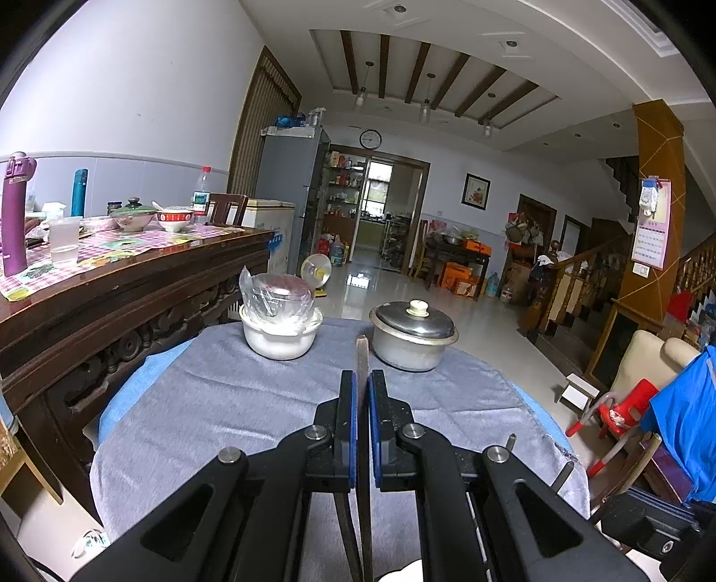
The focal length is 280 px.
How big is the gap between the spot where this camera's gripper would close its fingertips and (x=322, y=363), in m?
0.454

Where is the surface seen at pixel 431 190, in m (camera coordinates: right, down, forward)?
(1.249, -1.988, 4.256)

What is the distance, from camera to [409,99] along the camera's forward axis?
3007 mm

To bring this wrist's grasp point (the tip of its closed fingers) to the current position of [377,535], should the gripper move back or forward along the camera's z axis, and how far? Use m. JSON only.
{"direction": "forward", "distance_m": 0.102}

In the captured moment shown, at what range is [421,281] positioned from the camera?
4.412 metres

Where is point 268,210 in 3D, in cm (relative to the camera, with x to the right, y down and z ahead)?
(-63.9, -69.4, 181.1)

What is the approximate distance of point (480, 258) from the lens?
388.4 centimetres

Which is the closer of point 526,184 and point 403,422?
point 403,422

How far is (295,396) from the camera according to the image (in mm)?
450

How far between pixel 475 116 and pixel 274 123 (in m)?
2.798

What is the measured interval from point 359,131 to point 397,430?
4923 millimetres

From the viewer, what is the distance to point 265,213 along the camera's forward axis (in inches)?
69.36

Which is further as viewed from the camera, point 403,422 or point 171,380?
point 171,380

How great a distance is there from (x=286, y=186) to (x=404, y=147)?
2496 millimetres

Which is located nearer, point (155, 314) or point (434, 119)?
point (155, 314)

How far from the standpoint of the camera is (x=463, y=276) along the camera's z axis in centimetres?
408.9

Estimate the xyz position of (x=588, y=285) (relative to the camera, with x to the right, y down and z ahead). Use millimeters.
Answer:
(2846, -264, 2499)

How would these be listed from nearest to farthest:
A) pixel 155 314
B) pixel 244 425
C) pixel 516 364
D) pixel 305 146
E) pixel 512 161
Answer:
1. pixel 244 425
2. pixel 155 314
3. pixel 516 364
4. pixel 305 146
5. pixel 512 161

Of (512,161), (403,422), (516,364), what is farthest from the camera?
(512,161)

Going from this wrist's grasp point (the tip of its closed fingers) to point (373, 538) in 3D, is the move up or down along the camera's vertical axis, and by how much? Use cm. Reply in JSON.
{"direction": "down", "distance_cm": 22.6}

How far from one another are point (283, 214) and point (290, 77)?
7.176 ft

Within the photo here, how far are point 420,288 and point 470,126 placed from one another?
2.755 m

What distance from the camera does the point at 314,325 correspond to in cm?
54.8

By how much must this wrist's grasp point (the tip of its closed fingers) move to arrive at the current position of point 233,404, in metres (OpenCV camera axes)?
(-0.199, 0.122, 0.262)

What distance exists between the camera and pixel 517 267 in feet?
13.925

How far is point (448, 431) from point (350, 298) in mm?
2537

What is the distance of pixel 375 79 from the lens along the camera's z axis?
8.643 ft
